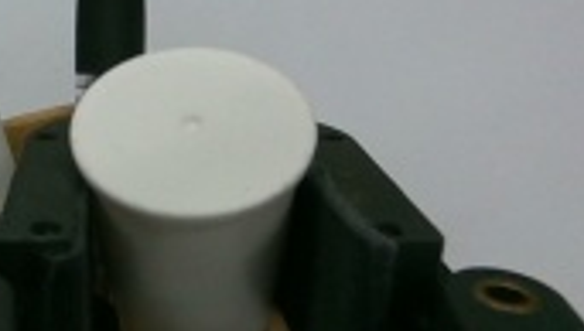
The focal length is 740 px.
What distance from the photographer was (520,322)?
0.071 metres

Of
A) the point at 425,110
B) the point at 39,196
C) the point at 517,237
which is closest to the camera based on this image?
the point at 39,196

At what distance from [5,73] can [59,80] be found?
0.021m

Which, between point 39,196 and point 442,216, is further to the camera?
point 442,216

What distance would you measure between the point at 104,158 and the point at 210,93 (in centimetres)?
1.6

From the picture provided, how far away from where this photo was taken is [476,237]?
0.708ft

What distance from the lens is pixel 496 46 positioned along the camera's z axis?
271 millimetres

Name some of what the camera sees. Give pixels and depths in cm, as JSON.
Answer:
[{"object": "white cylinder", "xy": [186, 213], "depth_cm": 7.6}]

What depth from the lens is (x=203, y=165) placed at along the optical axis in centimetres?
8.1

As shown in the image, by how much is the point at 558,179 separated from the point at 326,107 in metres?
0.068

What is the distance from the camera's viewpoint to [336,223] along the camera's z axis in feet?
0.267

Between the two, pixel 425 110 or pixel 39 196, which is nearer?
pixel 39 196

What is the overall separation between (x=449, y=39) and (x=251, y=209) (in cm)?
20.9

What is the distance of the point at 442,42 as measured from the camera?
0.889 ft

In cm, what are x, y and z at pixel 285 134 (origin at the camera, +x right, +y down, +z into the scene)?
(-0.1, -0.4, 8.6)

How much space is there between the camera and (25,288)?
70mm

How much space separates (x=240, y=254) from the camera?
3.25 inches

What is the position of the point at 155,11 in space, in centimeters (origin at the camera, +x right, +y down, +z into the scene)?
(-5.2, -5.8, 27.5)
